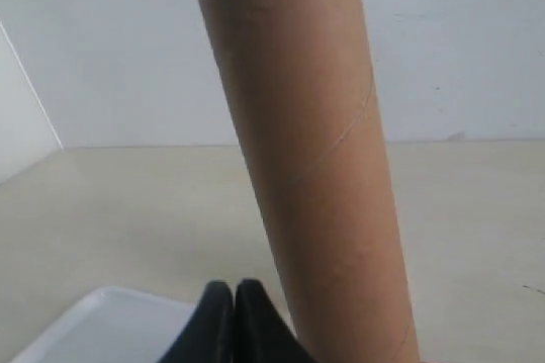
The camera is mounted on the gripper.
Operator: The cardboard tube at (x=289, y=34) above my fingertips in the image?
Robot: yes
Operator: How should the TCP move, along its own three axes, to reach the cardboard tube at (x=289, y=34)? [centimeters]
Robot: 1.6 right, 6.2 up, 4.6 forward
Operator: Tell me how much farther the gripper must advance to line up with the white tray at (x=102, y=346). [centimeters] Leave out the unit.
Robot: 26.5
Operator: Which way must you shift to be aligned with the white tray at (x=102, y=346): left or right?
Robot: left
